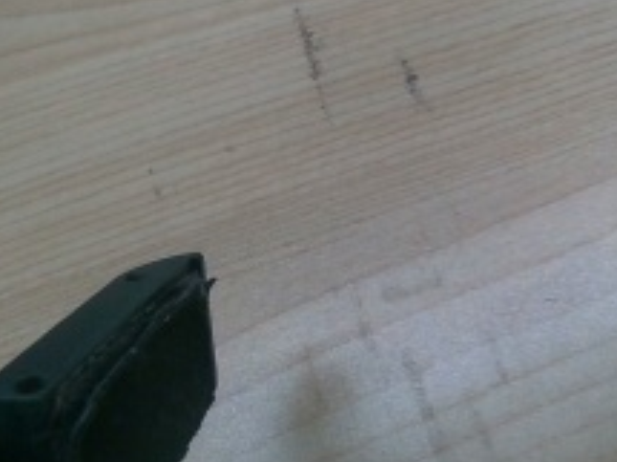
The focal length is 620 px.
Pixel (377,446) is at a depth of 11 cm.
Of pixel (101,403) and pixel (540,225), the camera is closer to pixel (101,403).
The depth at pixel (27,107) is 17 cm.
Pixel (58,259) lies at a distance from pixel (540,225) of about 11 cm.
Between pixel (101,403) and pixel (228,176), the distance is 8 cm.
From where the picture was taken, pixel (58,259) is about 15 cm away.
From the viewpoint of this photo, pixel (21,322) is 14 cm away.
The z-distance from the camera to pixel (228,176) is 15 cm.
